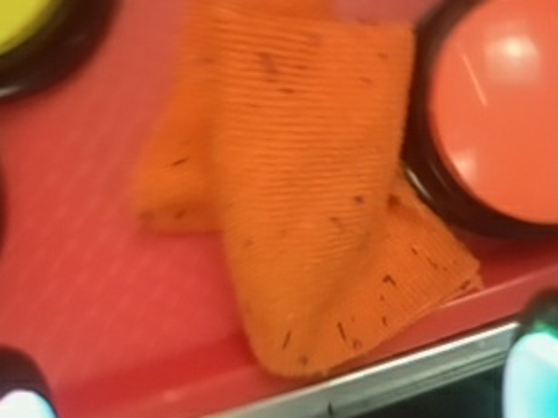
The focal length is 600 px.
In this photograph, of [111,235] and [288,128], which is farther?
[111,235]

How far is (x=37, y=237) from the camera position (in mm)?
204

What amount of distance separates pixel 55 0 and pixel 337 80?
0.091 meters

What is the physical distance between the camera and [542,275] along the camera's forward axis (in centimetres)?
19.3

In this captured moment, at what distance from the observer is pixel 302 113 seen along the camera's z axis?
154 millimetres

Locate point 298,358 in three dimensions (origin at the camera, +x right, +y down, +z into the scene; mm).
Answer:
(6, 44, 177)

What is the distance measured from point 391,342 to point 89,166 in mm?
115

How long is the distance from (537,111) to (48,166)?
157 millimetres

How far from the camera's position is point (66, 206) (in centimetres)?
20.4

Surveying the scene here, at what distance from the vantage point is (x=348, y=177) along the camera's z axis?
0.160m

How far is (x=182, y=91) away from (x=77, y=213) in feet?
0.182

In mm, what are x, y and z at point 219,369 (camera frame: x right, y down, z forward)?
(-19, 52, 196)

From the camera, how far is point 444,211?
0.186 meters

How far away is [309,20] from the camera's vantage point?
15.0 centimetres

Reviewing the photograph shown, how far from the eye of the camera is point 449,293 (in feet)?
0.627

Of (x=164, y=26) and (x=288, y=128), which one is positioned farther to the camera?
(x=164, y=26)

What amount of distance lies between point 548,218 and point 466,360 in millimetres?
55

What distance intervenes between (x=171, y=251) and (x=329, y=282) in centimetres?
6.1

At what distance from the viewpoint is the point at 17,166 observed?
0.666 feet

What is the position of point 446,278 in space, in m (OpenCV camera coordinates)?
(0.053, 0.023, 0.192)
